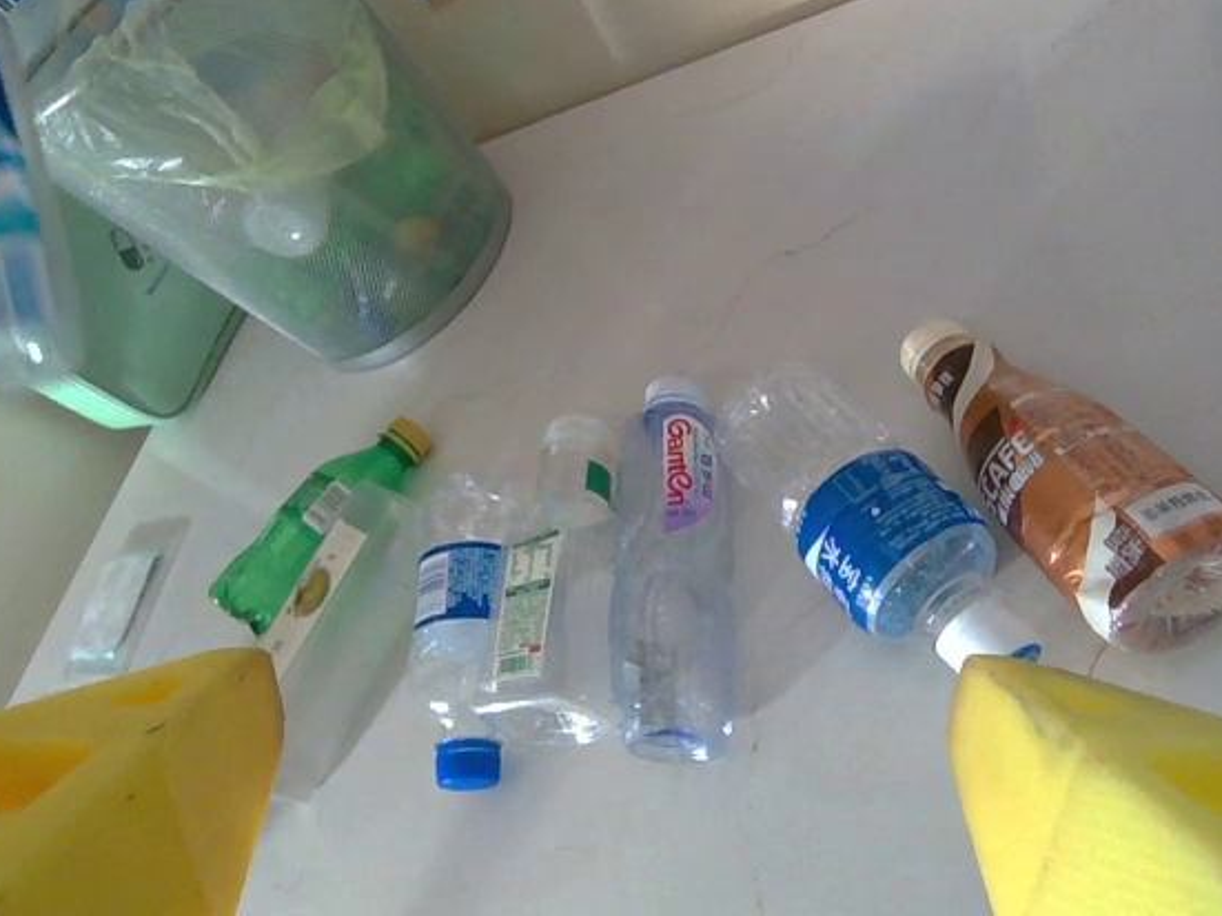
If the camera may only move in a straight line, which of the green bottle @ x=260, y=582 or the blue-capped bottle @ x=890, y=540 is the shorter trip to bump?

the blue-capped bottle

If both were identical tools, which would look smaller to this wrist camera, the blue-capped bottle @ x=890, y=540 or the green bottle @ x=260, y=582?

the green bottle

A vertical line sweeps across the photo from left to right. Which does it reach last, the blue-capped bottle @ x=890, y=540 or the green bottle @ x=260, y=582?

the blue-capped bottle

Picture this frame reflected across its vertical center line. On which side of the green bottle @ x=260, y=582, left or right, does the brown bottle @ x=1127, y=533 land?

left

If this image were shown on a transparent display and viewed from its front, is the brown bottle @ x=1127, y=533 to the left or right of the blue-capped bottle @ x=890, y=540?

right

